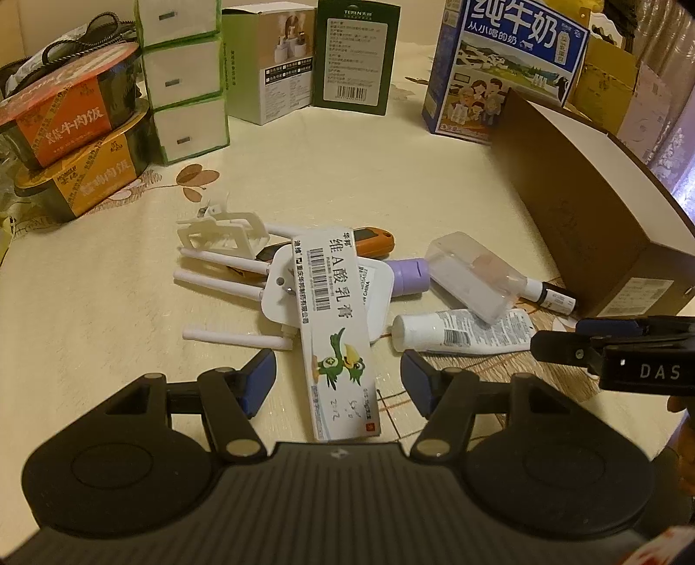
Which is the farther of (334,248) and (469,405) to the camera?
(334,248)

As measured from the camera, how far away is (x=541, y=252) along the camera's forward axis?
327 mm

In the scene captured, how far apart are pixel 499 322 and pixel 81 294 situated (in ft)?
1.279

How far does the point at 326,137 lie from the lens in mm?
440

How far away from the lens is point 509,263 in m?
0.309

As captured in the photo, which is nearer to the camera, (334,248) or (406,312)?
(334,248)

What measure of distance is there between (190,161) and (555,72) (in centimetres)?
57.5

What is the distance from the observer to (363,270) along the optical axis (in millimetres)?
221

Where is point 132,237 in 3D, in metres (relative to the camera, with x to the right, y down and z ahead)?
(-0.217, -0.040, 0.292)

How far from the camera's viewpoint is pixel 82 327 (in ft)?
0.726

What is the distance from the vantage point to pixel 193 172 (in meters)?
0.367

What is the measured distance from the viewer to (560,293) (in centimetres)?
26.0

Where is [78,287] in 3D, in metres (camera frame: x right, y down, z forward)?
(-0.259, 0.012, 0.246)

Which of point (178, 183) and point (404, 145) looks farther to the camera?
point (404, 145)

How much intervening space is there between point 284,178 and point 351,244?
0.680ft

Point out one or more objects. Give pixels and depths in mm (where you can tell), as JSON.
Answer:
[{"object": "white router", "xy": [287, 287]}, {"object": "long white ointment carton", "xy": [334, 330], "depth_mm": 185}, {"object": "blue milk carton", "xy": [508, 74], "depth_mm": 379}]

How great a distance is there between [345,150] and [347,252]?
27.4 centimetres

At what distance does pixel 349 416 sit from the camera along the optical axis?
173 mm
